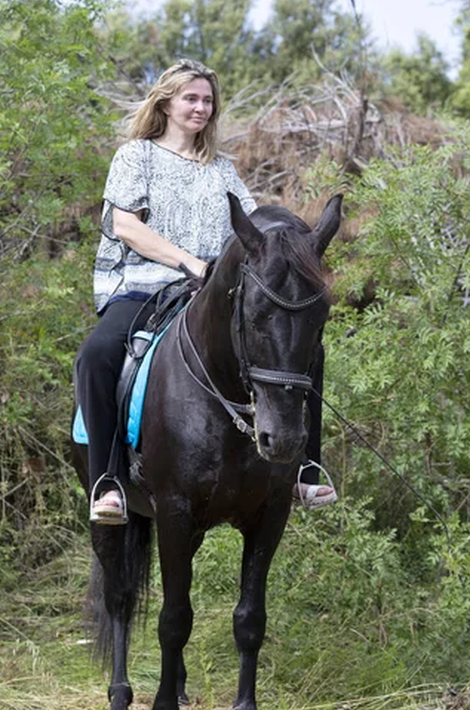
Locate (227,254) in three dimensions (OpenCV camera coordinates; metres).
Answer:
(-0.03, -0.37, 8.51)

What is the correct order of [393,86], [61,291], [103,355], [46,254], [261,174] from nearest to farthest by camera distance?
[103,355]
[61,291]
[46,254]
[261,174]
[393,86]

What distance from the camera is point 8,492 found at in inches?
602

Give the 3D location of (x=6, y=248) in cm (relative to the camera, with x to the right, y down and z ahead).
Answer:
(-151, -71, 1551)

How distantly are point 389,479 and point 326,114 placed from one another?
29.7 feet

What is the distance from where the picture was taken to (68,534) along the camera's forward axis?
1595cm

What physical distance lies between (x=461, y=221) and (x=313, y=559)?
2.03 m

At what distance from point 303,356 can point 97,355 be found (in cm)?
232

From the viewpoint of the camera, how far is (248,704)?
9.16m

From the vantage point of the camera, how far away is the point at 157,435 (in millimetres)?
9076

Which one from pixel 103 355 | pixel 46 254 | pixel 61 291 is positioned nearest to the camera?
pixel 103 355

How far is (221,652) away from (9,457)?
3614mm

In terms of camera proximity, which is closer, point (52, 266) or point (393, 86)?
point (52, 266)

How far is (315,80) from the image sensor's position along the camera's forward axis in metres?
26.4

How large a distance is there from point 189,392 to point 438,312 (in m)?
3.89

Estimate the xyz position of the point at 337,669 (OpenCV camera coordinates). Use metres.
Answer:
(0.49, 1.49, 11.08)

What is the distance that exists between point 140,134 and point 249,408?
2.53 m

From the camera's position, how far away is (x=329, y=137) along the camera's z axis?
2133 cm

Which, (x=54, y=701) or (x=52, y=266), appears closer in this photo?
(x=54, y=701)

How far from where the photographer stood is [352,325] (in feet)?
42.6

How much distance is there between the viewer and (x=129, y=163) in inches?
399

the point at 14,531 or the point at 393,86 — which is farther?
the point at 393,86

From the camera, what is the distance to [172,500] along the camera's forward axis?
8.89 m
